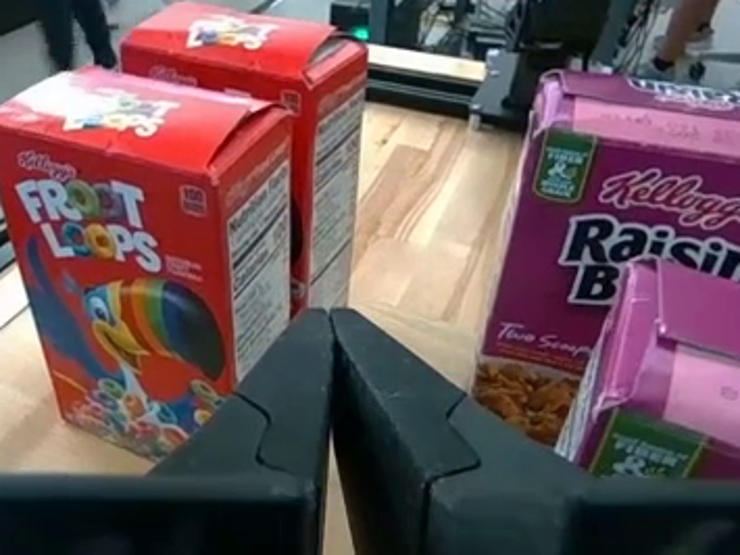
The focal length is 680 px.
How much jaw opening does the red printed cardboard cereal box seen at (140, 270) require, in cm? 8.1 centimeters wide.
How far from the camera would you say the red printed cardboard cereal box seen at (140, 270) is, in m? It's about 0.179 meters away.
